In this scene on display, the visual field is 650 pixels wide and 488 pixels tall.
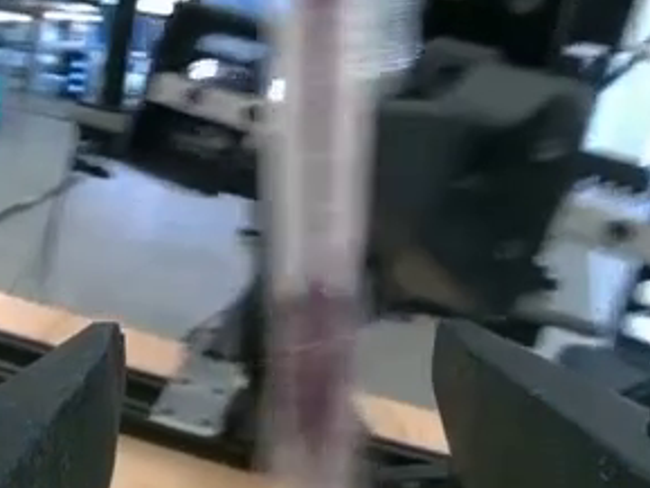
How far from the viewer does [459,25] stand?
0.719ft

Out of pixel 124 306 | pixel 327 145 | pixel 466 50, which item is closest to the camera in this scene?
pixel 327 145

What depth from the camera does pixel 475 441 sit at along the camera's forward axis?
0.097 m

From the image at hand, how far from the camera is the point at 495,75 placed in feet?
0.603

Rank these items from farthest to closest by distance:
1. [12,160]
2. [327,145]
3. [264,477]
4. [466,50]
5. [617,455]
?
[12,160] → [264,477] → [466,50] → [327,145] → [617,455]

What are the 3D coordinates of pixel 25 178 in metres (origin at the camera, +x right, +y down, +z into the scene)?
(-1.767, -0.384, 4.083)

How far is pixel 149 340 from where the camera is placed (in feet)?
2.308

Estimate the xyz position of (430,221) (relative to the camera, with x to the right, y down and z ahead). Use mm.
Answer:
(24, -5, 179)

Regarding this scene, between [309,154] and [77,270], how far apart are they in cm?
302.5

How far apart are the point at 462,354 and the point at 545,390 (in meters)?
0.016

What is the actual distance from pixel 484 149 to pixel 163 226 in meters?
3.794

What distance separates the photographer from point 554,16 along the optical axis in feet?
0.692

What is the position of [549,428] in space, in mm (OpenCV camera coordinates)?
(23, 19, 80)

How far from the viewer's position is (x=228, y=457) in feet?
1.830

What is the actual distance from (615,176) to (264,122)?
0.305 feet

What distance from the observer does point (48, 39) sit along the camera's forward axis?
16.695 feet

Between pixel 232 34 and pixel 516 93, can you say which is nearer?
pixel 516 93

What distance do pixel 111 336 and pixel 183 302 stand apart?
2917mm

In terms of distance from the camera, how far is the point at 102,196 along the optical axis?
4.079 meters

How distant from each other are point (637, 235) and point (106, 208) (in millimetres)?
3948

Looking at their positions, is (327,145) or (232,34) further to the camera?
(232,34)

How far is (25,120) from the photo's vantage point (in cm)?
517.8

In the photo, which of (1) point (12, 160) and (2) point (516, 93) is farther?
(1) point (12, 160)
